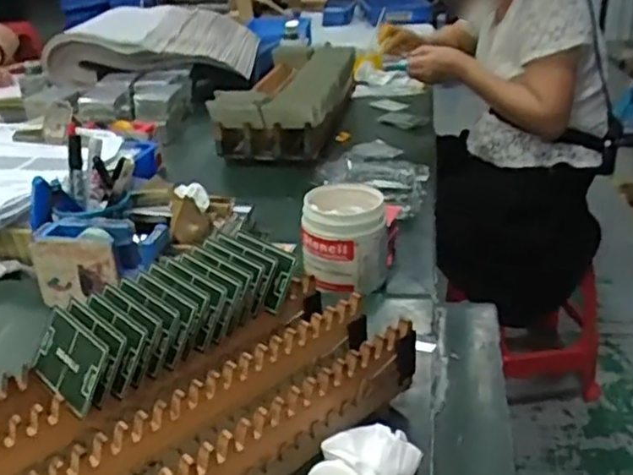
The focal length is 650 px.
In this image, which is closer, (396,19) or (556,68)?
(556,68)

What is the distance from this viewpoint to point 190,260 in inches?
21.70

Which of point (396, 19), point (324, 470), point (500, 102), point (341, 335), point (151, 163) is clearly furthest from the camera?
point (396, 19)

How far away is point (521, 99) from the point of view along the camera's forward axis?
4.689 feet

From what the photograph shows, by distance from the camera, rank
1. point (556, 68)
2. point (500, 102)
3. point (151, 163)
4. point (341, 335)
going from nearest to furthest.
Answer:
point (341, 335) < point (151, 163) < point (556, 68) < point (500, 102)

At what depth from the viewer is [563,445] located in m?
1.513

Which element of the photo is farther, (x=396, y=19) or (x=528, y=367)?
(x=396, y=19)

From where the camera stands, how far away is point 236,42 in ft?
4.684

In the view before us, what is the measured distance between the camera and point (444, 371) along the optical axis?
0.582m

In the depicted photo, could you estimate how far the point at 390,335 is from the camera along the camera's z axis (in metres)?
0.497

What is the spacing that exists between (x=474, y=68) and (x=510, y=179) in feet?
0.965

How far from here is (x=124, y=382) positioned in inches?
18.21

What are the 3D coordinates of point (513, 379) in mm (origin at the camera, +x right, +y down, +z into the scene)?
(486, 349, 1595)

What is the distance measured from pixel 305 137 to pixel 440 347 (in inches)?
21.72

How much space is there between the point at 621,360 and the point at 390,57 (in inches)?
41.79

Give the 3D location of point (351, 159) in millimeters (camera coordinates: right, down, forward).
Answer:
(56, -123, 1032)

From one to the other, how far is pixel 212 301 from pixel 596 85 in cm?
119.6

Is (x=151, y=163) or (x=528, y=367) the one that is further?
(x=528, y=367)

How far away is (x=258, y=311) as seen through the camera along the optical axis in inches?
21.50

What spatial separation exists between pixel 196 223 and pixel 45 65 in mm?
850

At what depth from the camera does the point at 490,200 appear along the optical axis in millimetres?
1522

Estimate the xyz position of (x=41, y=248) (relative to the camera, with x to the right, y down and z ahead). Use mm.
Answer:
(-273, 11, 664)

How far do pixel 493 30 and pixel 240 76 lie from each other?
22.50 inches
